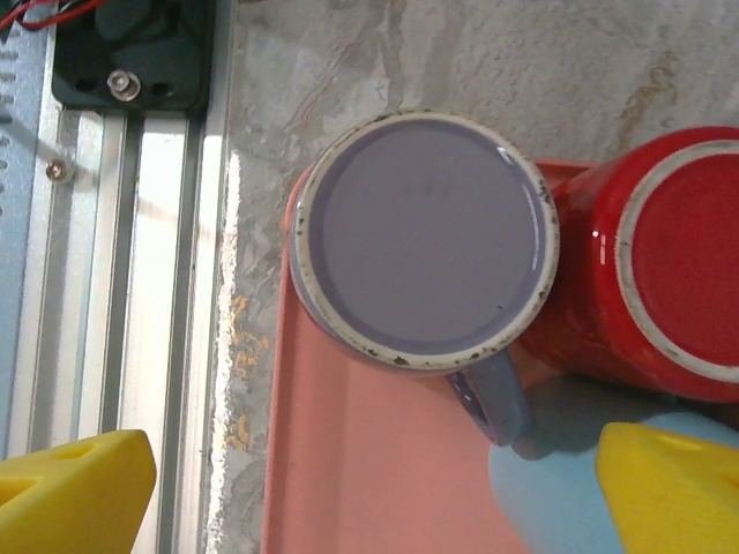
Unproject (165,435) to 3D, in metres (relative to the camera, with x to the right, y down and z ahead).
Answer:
(-0.093, 0.072, 0.203)

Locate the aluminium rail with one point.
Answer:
[127, 266]

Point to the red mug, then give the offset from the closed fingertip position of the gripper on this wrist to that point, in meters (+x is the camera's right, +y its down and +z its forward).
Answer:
(677, 271), offset (0.086, -0.037, 0.034)

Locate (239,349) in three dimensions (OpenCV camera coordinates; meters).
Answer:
(-0.060, 0.033, 0.207)

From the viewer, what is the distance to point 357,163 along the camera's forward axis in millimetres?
124

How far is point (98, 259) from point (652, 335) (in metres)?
0.224

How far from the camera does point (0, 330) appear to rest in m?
0.205

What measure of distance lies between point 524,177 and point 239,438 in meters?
0.163

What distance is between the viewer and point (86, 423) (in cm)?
20.2

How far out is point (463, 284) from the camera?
0.124 metres

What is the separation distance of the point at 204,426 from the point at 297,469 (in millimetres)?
46

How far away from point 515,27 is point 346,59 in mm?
86

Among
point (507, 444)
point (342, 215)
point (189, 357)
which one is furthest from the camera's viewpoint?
point (189, 357)

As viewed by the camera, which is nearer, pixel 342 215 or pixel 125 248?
pixel 342 215

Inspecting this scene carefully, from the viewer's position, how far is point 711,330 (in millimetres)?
126

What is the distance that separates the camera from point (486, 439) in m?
0.203

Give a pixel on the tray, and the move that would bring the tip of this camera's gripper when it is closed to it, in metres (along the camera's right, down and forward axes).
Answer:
(346, 485), offset (-0.012, 0.057, 0.106)

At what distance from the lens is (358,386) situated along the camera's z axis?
0.203m

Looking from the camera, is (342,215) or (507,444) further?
(507,444)

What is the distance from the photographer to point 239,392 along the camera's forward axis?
0.205 metres
